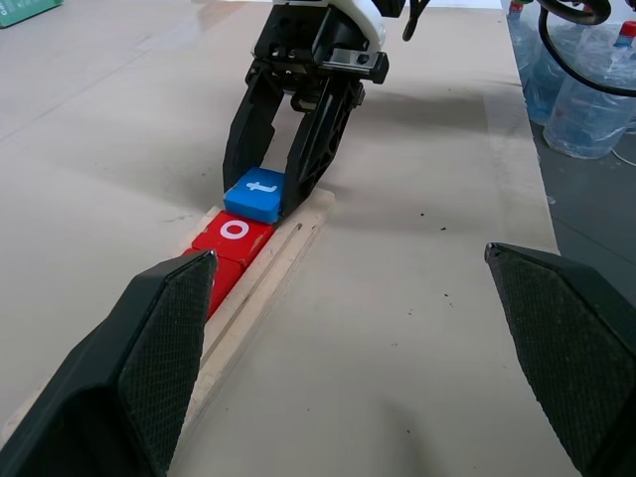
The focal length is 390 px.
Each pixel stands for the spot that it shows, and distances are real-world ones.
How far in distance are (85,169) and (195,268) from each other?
0.715ft

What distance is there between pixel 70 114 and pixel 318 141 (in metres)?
0.24

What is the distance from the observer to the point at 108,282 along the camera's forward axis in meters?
0.19

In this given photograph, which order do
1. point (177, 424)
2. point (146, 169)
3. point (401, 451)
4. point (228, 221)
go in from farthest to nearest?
point (146, 169), point (228, 221), point (401, 451), point (177, 424)

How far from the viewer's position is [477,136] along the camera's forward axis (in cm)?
27.6

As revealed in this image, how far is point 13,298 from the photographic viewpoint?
0.18m

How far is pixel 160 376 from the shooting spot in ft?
0.22

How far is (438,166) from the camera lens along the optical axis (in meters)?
0.25

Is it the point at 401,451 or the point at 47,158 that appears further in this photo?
the point at 47,158

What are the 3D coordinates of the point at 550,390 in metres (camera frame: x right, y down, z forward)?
(0.046, 0.030, 0.077)

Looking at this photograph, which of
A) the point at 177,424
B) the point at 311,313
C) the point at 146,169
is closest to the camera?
the point at 177,424

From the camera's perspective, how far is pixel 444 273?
18.4 centimetres

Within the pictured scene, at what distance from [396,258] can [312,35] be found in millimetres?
117

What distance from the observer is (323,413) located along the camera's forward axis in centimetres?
13.8

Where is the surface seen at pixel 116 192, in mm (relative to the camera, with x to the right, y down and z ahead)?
(-124, -27, 238)

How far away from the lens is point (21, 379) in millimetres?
151

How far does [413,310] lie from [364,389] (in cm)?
4.3

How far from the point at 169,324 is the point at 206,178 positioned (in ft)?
0.61

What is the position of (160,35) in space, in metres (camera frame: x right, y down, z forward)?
(-0.193, -0.244, 0.470)

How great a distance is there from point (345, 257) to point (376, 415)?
0.08 meters

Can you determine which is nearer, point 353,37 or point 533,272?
point 533,272

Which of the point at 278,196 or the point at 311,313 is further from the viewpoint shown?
the point at 278,196

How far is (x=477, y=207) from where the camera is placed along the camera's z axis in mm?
219
